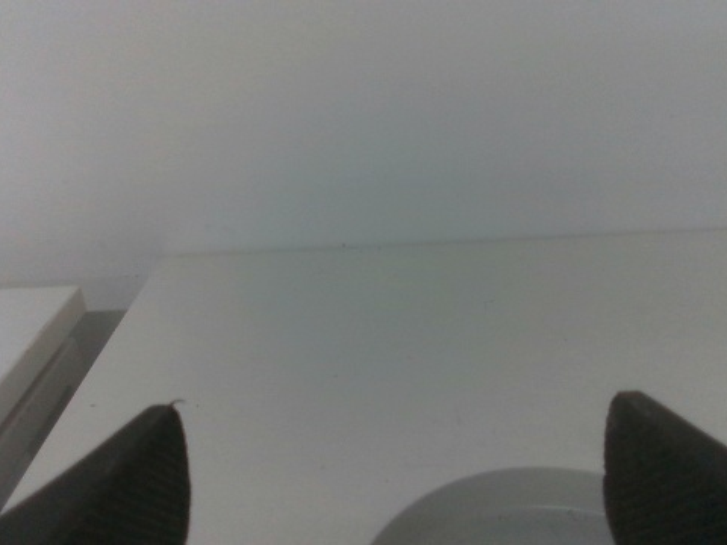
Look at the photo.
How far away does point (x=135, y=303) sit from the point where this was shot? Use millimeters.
Looks like 571 mm.
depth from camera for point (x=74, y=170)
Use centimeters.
Maybe 61.5 cm.
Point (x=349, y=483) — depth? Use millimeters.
It's about 367 mm away.
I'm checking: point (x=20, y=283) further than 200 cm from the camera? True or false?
False
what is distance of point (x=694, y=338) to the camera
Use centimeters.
Maybe 47.2 cm.
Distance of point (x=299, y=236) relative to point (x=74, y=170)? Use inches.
approx 8.1 in
